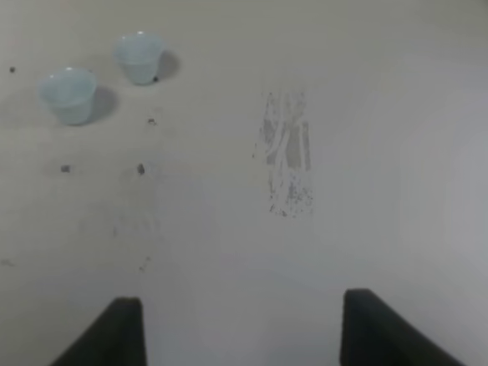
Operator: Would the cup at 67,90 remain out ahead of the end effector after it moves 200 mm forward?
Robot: yes
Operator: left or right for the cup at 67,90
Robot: Confirmed: left.
